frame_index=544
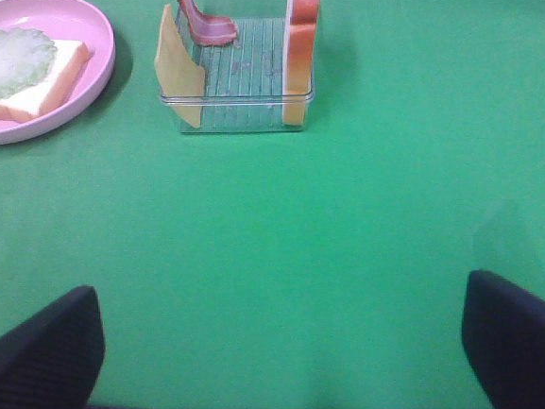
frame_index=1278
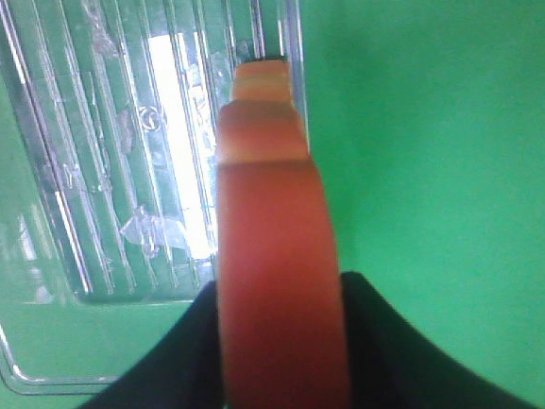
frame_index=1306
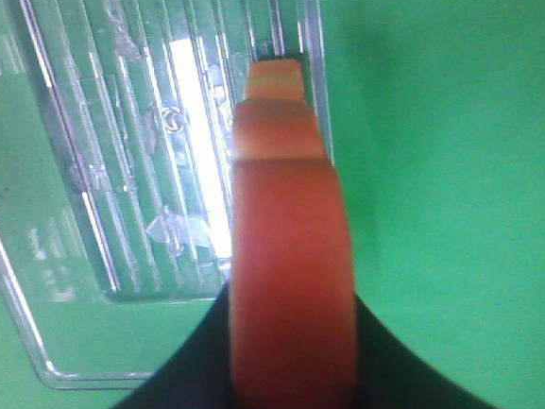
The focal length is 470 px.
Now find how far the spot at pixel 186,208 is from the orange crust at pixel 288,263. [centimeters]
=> About 15.1 centimeters apart.
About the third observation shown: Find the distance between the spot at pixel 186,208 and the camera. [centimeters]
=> 21.8 centimeters, roughly.
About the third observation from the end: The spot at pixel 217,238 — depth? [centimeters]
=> It's roughly 36.7 centimeters from the lens.
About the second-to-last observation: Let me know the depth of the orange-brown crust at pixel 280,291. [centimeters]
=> Looks like 8.3 centimeters.
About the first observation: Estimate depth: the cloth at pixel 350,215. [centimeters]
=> Close to 37.4 centimeters.
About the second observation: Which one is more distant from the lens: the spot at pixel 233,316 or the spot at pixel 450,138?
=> Farther: the spot at pixel 450,138
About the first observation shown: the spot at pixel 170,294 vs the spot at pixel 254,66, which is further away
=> Looks like the spot at pixel 254,66.
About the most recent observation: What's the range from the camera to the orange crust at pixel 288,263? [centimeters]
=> The orange crust at pixel 288,263 sits about 7.3 centimeters away.
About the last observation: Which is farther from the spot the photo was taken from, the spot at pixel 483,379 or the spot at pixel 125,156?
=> That would be the spot at pixel 483,379.
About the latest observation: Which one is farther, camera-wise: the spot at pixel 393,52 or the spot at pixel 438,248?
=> The spot at pixel 438,248 is further away.
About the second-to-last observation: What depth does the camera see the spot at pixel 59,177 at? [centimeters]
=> It's 21.5 centimeters away.
